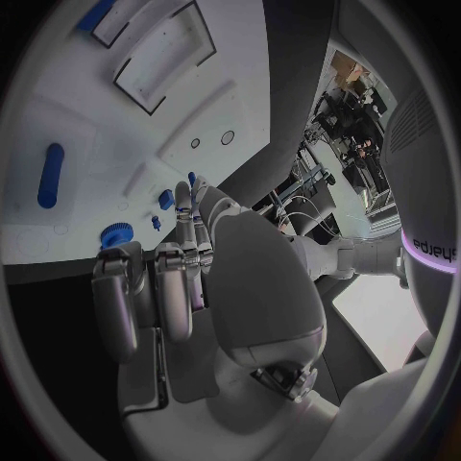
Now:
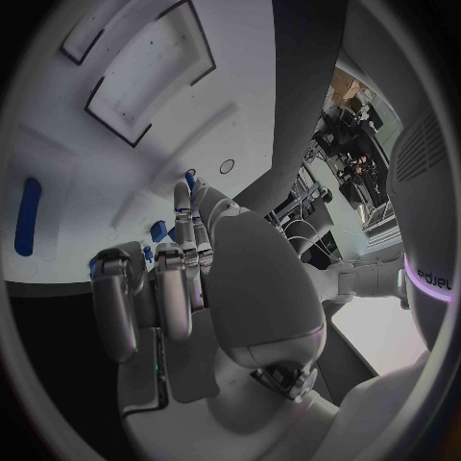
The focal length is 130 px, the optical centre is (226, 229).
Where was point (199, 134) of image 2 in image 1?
[203, 108]
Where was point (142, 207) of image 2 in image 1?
[152, 176]
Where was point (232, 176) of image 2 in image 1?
[233, 147]
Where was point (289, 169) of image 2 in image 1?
[288, 145]
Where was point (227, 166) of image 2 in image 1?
[227, 137]
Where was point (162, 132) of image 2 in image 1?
[172, 105]
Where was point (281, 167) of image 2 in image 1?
[280, 143]
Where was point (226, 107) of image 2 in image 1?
[225, 83]
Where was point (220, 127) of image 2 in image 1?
[221, 101]
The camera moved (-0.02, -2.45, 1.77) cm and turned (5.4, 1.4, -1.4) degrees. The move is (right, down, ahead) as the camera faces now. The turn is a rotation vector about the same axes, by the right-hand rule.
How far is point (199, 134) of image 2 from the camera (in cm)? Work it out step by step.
In image 1: (203, 108)
Lens distortion: too large to triangulate
Depth by eye ~ 11.0 cm
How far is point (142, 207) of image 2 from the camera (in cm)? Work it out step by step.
In image 1: (152, 176)
Lens distortion: too large to triangulate
Depth by eye ~ 13.7 cm
